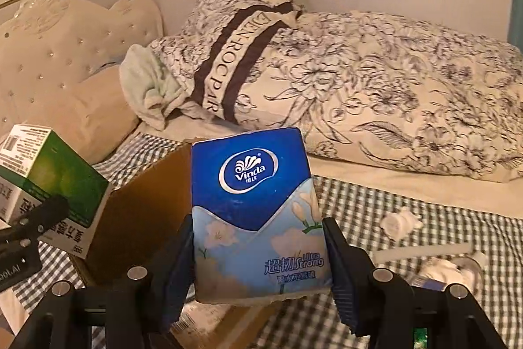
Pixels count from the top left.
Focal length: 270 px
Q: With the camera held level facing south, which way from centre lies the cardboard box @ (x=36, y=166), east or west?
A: east
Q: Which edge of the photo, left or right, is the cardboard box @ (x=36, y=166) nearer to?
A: left
